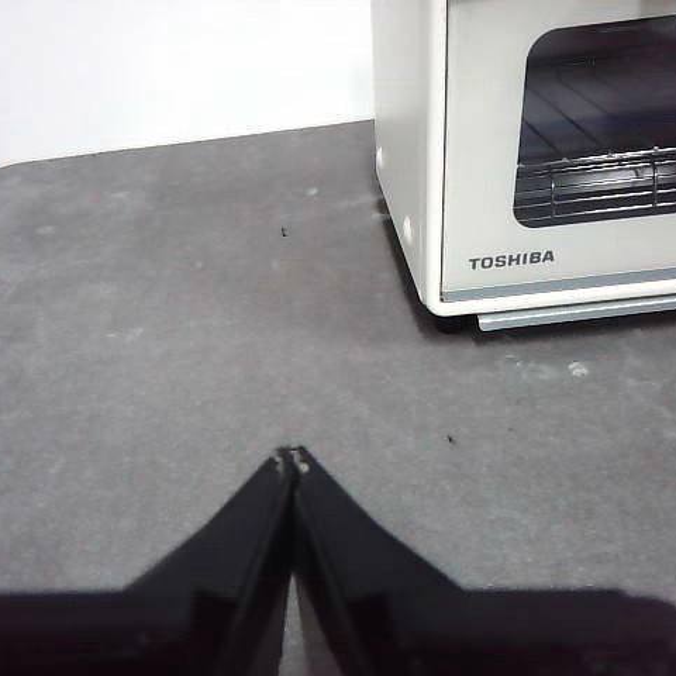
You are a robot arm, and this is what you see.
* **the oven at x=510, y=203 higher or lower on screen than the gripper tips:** higher
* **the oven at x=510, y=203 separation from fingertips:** 22.7 cm
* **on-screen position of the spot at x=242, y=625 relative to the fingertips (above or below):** below
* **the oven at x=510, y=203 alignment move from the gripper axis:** right: 10.3 cm, up: 2.5 cm
